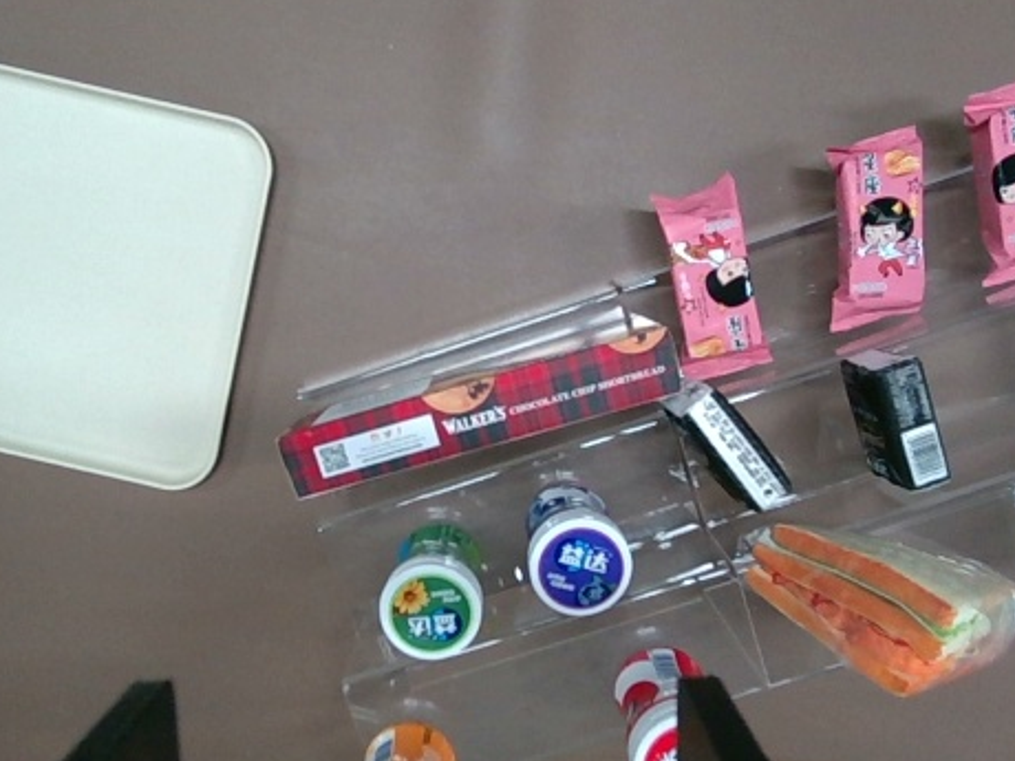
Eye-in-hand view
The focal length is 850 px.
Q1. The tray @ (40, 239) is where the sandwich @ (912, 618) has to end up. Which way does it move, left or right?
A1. left

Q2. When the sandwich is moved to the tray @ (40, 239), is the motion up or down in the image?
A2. up

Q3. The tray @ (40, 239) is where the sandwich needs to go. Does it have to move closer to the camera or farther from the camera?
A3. farther

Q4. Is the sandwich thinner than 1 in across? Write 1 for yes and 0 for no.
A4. 0

